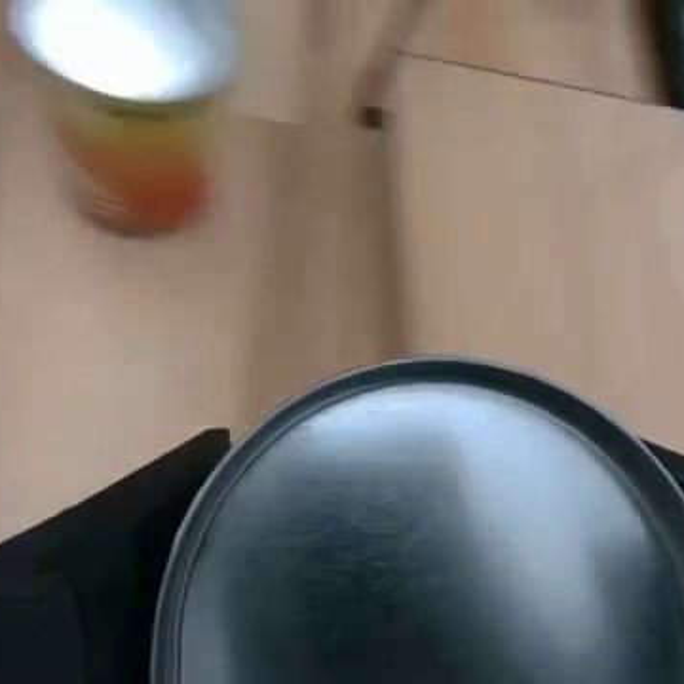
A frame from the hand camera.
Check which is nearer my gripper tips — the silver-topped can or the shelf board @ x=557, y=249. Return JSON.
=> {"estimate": "silver-topped can"}
